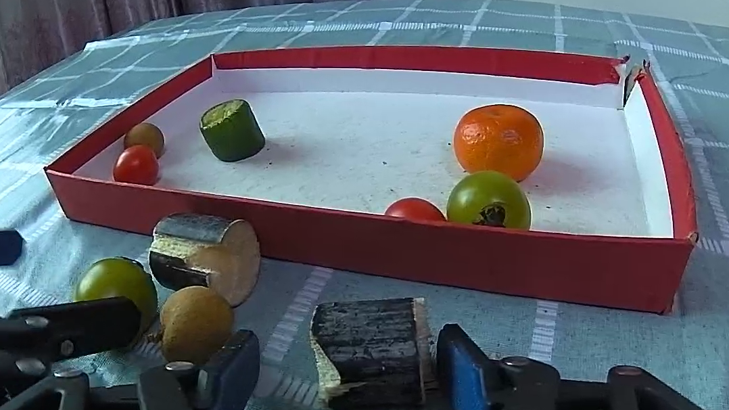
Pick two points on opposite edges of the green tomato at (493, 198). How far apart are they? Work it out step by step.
Physical span ≈ 3.1 cm
Endpoints: (450, 194), (528, 202)
Apparent span = √((528 − 450)² + (202 − 194)²) = 78 px
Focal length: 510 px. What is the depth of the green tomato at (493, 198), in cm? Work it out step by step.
Depth = focal length × physical span / apparent span = 510 × 3.1 / 78 = 20.3 cm
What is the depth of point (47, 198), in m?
0.295
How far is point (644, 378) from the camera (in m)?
0.080
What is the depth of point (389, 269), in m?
0.195
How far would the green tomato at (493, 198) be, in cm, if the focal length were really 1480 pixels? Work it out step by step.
Depth = focal length × physical span / apparent span = 1480 × 3.1 / 78 = 58.8 cm
